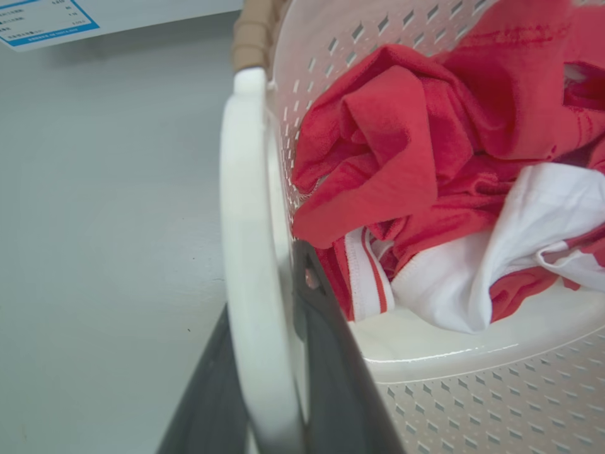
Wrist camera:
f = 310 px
Give the depth of pixel 544,206 relative to the camera. Give it in mm.
Approx. 147 mm.
Please tell me the depth of pixel 592,196 as seen from the camera. Give it in mm.
Approx. 146 mm.
how far apart pixel 592,196 and pixel 544,206
Give it in mm.
Approx. 23 mm.
Camera-to-pixel 97,272 range? Give it in mm.
Approx. 227 mm.
Out of pixel 604,275 and pixel 135,367, which is closer in?
Pixel 604,275.
Give an estimate of the distance between pixel 604,275 and pixel 135,367. Give it in mm.
Approx. 305 mm.
Which one is less deep in the scene, pixel 31,117 or pixel 409,63?
Pixel 409,63.
How much distance lies between pixel 409,63 and pixel 97,272, point to point? Give it in mm.
Approx. 249 mm.
